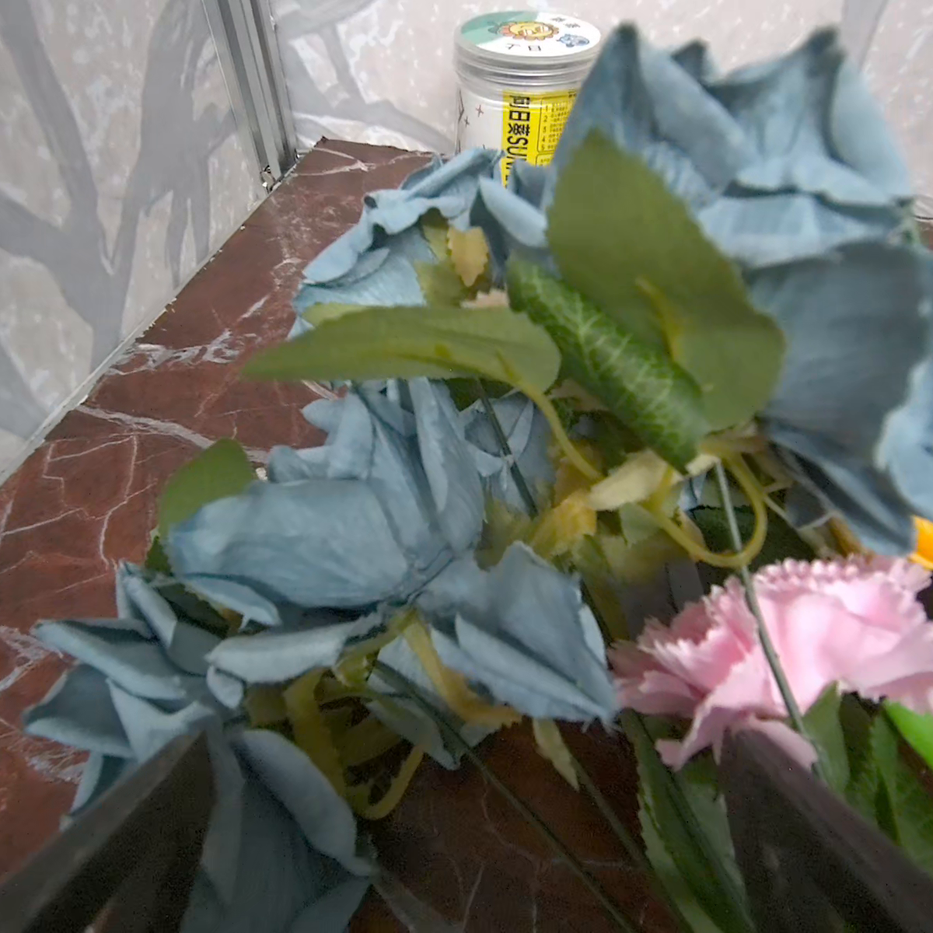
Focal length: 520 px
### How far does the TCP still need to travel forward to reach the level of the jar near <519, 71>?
257 millimetres

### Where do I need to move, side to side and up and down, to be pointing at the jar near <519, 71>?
27 millimetres to the right, 135 millimetres up

